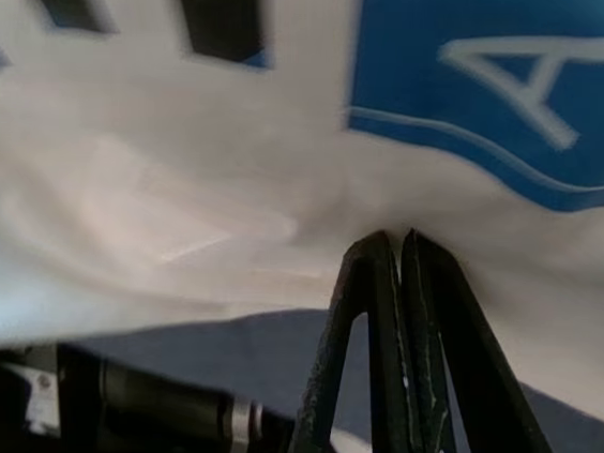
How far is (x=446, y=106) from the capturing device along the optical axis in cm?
8.9

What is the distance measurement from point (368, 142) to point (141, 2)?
0.035 metres

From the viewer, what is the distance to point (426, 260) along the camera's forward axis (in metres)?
0.112

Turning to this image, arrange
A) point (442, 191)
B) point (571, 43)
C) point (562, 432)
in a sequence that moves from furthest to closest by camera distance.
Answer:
1. point (562, 432)
2. point (442, 191)
3. point (571, 43)

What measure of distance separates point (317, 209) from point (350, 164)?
0.015m

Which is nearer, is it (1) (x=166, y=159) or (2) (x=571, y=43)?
(2) (x=571, y=43)

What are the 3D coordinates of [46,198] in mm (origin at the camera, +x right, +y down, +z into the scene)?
(-47, -5, 128)

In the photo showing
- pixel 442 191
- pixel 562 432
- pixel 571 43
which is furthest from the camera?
pixel 562 432

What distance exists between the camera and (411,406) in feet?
0.300

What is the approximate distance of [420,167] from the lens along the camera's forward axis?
0.101m

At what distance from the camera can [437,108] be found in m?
0.090

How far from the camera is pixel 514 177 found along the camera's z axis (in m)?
0.095

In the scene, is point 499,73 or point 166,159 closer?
point 499,73

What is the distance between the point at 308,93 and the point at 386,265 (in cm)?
3.2

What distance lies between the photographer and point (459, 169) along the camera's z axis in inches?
3.86

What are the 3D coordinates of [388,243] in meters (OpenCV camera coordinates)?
(0.015, 0.003, 0.117)

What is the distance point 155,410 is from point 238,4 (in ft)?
2.074

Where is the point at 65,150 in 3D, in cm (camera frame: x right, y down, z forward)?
(-4.0, -1.3, 12.1)

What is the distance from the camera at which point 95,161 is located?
121mm

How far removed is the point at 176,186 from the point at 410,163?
1.72 inches

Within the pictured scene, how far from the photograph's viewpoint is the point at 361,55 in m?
0.087
